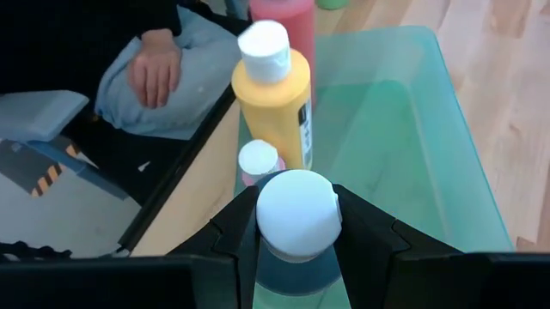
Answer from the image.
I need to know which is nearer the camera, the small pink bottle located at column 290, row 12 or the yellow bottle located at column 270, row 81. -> yellow bottle
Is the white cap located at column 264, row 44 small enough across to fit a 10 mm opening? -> no
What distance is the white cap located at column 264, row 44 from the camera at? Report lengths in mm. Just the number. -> 147
